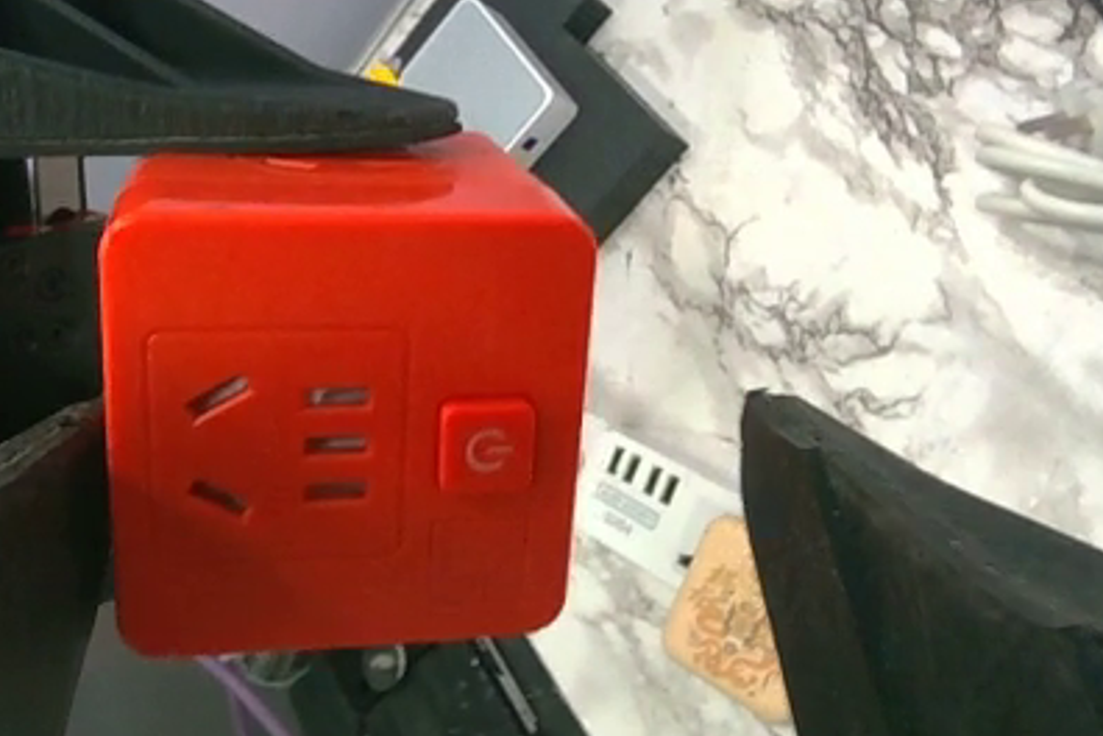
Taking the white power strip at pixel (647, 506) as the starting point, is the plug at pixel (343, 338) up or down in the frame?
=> up
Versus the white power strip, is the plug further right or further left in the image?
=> left
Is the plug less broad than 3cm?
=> no
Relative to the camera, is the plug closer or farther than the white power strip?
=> closer
